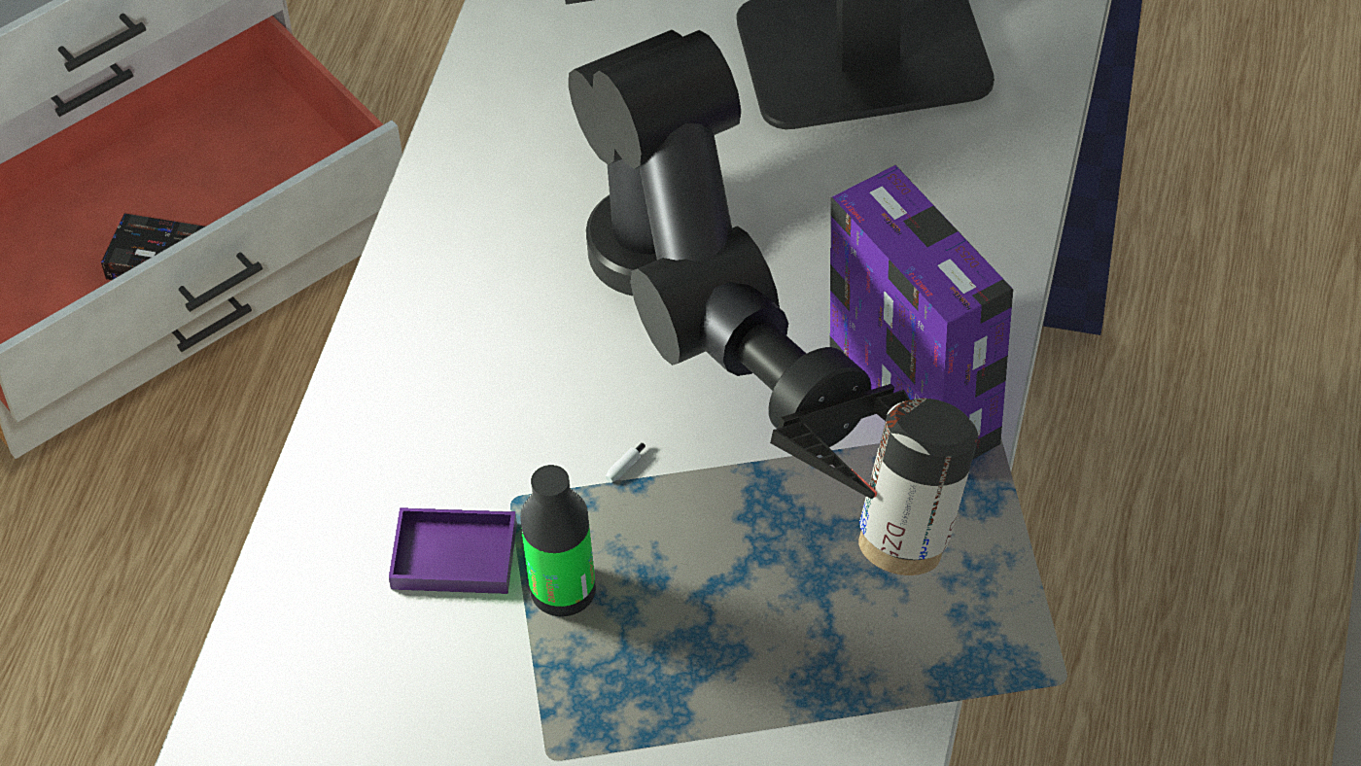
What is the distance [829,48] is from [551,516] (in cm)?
67.0

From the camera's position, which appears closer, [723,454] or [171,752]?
[171,752]

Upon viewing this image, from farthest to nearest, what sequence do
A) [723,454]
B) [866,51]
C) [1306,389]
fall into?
[1306,389]
[866,51]
[723,454]

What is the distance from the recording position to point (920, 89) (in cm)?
267.7

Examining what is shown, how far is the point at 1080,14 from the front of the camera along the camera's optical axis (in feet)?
9.005

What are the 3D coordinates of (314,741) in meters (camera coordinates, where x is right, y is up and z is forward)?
(-0.287, -0.281, 2.277)

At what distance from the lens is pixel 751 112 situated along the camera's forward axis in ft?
8.796

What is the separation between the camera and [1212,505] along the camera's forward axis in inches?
138.77

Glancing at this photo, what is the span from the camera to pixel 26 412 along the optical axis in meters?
3.327

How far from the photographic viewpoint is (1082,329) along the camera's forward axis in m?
3.695

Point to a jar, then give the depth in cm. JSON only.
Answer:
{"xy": [917, 485], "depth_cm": 214.8}

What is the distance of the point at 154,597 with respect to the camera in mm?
3499

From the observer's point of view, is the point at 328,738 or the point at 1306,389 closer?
the point at 328,738

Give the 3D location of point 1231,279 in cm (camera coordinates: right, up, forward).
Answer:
(71.2, 13.4, 374.6)

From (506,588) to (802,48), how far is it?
2.152 feet

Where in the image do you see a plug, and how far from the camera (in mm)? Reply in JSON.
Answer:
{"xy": [624, 463], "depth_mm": 2421}

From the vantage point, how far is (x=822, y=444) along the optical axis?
2.207 metres

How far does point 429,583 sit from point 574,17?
2.184 ft

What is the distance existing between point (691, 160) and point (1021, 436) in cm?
136.0
